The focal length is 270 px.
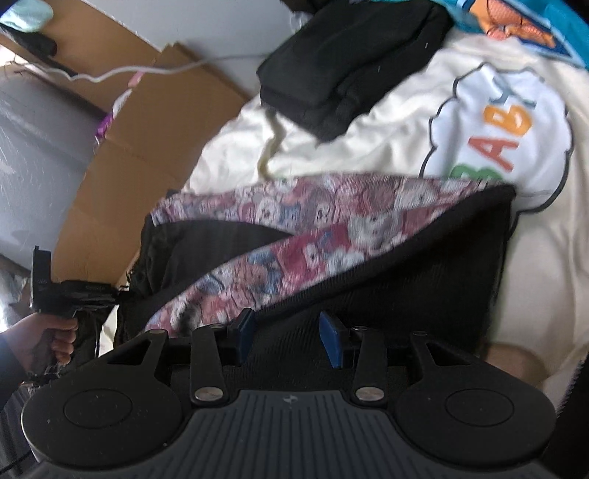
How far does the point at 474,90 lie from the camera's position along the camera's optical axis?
169 mm

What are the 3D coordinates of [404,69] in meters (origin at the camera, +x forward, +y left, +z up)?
(0.220, -0.114, 0.187)

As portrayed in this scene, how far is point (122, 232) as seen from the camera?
59.2 cm

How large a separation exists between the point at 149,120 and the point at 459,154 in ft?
1.686

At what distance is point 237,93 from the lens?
46.2 centimetres

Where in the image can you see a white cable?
[165, 70]

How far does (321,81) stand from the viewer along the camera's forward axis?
0.857ft

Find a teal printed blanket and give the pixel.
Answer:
[515,22]

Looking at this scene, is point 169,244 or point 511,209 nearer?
point 511,209

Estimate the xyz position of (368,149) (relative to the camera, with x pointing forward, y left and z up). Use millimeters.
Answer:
(231, -68, 92)

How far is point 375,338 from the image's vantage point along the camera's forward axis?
0.084 meters

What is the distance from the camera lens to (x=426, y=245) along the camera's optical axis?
0.466ft

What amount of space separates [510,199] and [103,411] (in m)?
0.207

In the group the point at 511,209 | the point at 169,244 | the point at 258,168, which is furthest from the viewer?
the point at 169,244

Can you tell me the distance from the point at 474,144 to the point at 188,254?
1.156ft

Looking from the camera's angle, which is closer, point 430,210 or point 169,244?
point 430,210

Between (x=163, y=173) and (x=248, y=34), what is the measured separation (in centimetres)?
33.8

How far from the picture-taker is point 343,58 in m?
0.248

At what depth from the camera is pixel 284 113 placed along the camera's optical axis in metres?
0.329
